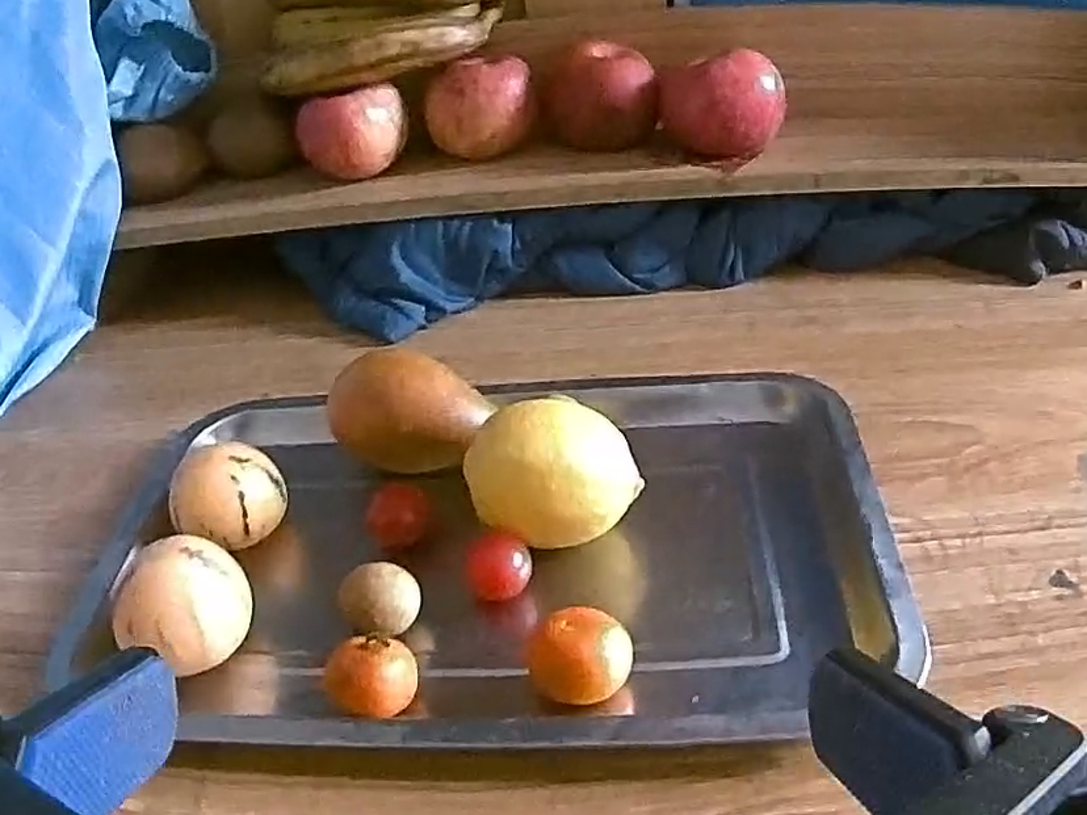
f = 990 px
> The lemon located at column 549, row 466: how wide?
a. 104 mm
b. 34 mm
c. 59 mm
c
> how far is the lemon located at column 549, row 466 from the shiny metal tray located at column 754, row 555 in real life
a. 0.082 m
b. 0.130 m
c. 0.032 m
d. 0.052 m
a
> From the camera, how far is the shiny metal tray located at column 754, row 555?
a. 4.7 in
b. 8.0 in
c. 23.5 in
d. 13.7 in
d
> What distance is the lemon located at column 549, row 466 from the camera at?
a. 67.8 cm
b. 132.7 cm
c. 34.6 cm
c
